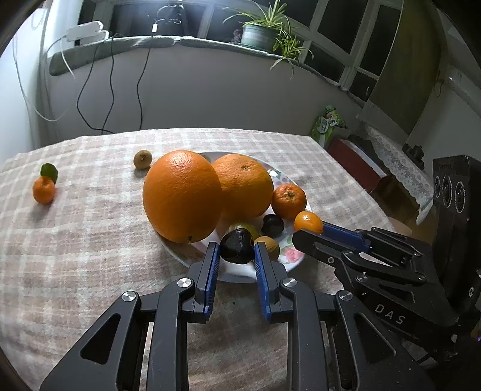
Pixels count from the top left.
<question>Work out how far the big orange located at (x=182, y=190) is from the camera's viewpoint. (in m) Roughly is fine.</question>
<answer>The camera is 0.12 metres from the big orange located at (x=182, y=190).</answer>
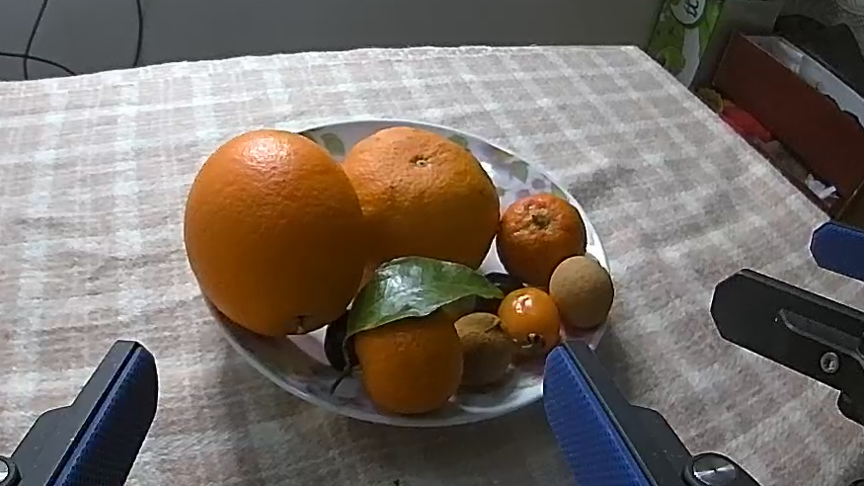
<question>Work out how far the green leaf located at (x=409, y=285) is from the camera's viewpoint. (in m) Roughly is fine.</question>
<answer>The camera is 0.19 metres from the green leaf located at (x=409, y=285).</answer>
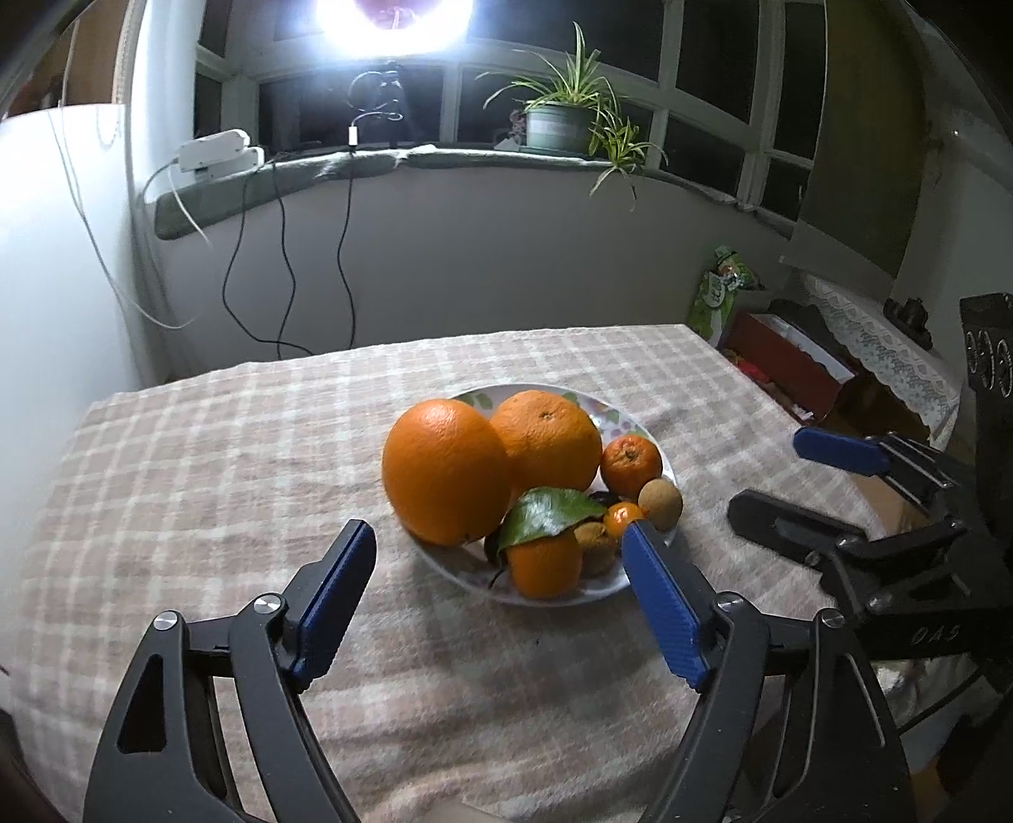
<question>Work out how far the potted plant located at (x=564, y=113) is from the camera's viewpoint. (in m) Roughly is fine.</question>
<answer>The camera is 0.54 metres from the potted plant located at (x=564, y=113).</answer>
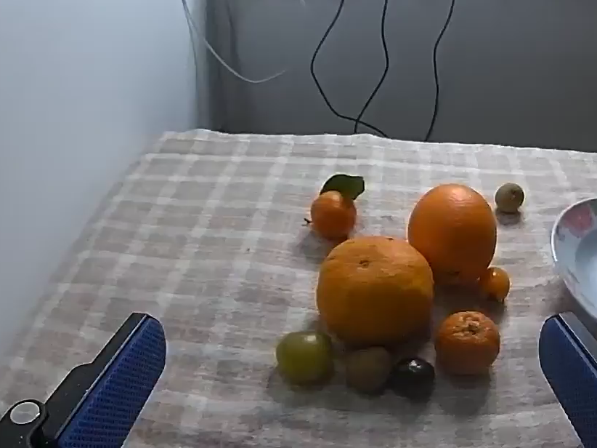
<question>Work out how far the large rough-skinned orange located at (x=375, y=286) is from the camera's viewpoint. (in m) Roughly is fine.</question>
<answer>The camera is 0.25 metres from the large rough-skinned orange located at (x=375, y=286).</answer>
